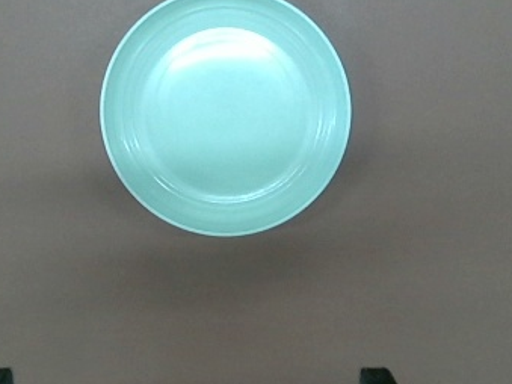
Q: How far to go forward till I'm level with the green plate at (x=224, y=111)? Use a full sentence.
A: The along-axis distance from the fingertips to the green plate at (x=224, y=111) works out to 325 mm.
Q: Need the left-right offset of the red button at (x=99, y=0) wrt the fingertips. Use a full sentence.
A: This image doesn't seem to have a red button in it.
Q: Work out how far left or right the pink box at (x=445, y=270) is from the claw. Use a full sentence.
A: There isn't a pink box in this view.
